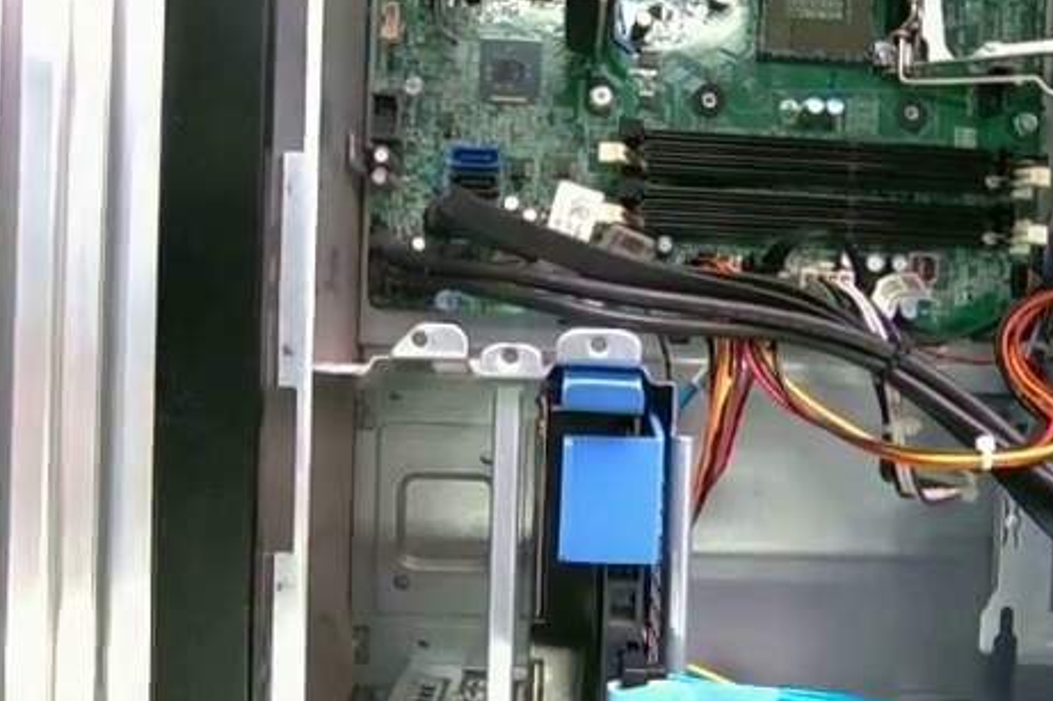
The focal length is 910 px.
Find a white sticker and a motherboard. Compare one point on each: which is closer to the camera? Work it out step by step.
White sticker: at (574, 213), depth ≈ 25.5 cm
Motherboard: at (636, 42), depth ≈ 32.2 cm
Depths: 25.5 < 32.2
Answer: white sticker
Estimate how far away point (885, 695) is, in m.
0.352
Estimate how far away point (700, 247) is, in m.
0.321
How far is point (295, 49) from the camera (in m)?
0.169
